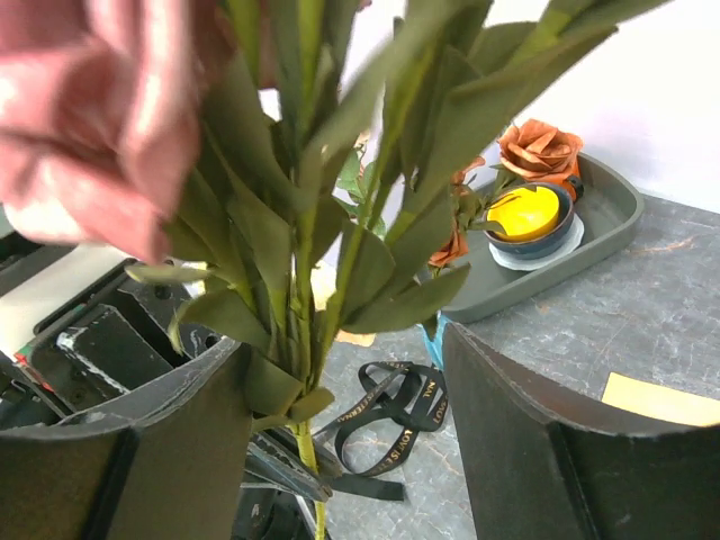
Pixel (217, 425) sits 10.1 cm from the camera.
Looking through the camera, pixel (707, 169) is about 62.0 cm away.
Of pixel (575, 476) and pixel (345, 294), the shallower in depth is pixel (575, 476).
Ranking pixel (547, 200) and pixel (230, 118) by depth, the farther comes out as pixel (547, 200).
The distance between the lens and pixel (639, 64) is 59.8 cm.
